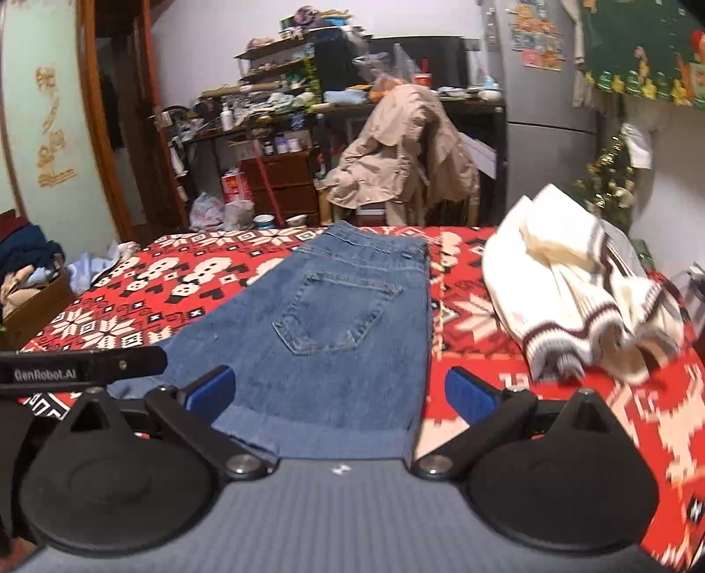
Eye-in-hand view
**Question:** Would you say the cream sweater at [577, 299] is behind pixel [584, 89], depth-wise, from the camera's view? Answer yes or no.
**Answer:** no

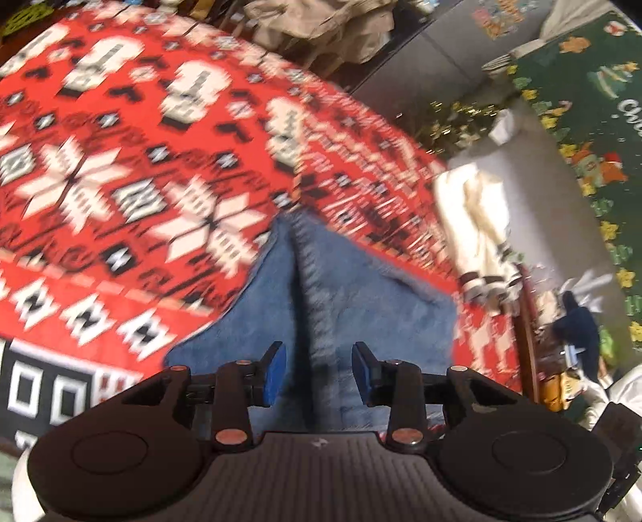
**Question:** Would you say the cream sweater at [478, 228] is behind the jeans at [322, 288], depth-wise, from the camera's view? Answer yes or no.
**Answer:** yes

